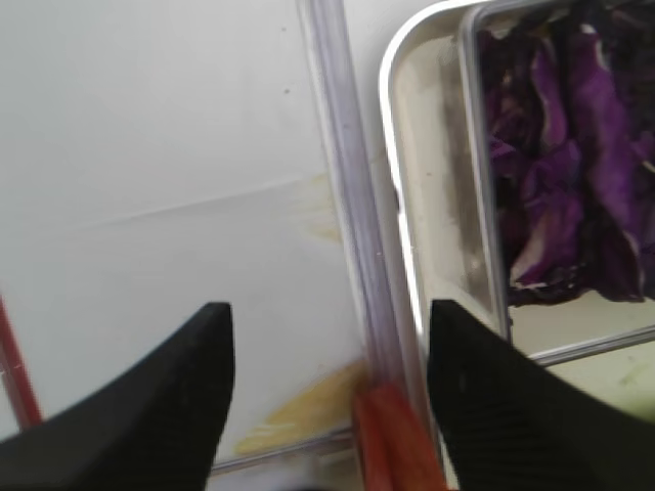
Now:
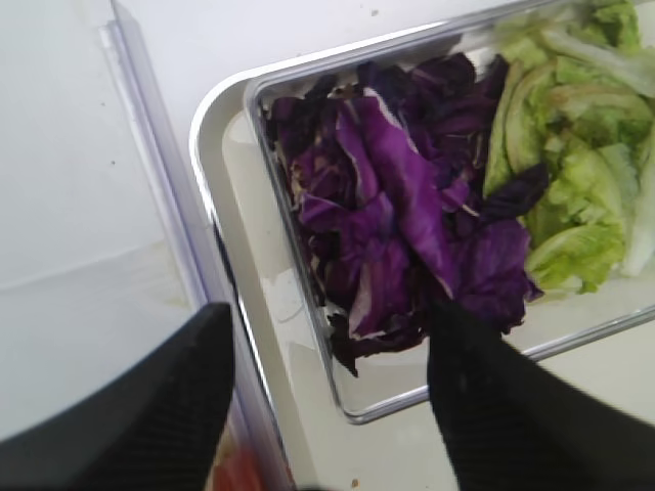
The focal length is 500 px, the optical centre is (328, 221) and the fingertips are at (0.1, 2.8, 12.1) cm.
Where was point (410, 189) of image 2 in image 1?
[605, 138]
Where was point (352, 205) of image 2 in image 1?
[533, 151]
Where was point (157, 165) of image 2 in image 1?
[329, 95]
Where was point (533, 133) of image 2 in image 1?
out of view
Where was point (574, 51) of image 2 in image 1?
out of view
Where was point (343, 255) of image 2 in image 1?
[525, 201]
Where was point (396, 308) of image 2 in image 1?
[561, 261]
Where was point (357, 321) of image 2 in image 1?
[522, 270]
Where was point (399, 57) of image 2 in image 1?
out of view
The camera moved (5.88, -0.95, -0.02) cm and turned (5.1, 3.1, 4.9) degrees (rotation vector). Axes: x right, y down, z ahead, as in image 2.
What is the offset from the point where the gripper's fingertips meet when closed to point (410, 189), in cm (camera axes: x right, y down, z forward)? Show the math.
In image 1: (605, 138)
Lens distortion: small
With the camera's turn undone = (605, 138) rotated by (-5.1, -3.1, -4.9) degrees = (562, 164)
Shift in x = 562 - 410 = 152 px
Pixels from centre = 562 - 328 = 234 px
Depth = (focal length * move right - pixels from centre * move ahead) / shift = (500 * 5.88 - 234 * (-0.02)) / 152 = (2940 - (-4.68)) / 152 = 2944.68 / 152 = 19.4 cm
Right of the camera = (x - centre x) * depth / focal length = (410 - 328) * 19.4 / 500 = 3.2 cm
Down from the camera = (y - centre y) * depth / focal length = (189 - 221) * 19.4 / 500 = -1.2 cm
Offset = (right, down, depth) - fingertips = (3.2, -1.2, 19.4) - (0.1, 2.8, 12.1) = (3.1, -4.0, 7.3) cm
Between the fingers? no
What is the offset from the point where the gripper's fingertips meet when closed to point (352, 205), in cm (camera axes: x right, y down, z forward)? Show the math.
In image 1: (533, 151)
Lens distortion: small
With the camera's turn undone = (533, 151) rotated by (-5.1, -3.1, -4.9) degrees = (496, 181)
Shift in x = 496 - 352 = 144 px
Pixels from centre = 496 - 328 = 168 px
Depth = (focal length * move right - pixels from centre * move ahead) / shift = (500 * 5.88 - 168 * (-0.02)) / 144 = (2940 - (-3.36)) / 144 = 2943.36 / 144 = 20.4 cm
Right of the camera = (x - centre x) * depth / focal length = (352 - 328) * 20.4 / 500 = 1.0 cm
Down from the camera = (y - centre y) * depth / focal length = (205 - 221) * 20.4 / 500 = -0.7 cm
Offset = (right, down, depth) - fingertips = (1.0, -0.7, 20.4) - (0.1, 2.8, 12.1) = (0.9, -3.5, 8.3) cm
Between the fingers? no
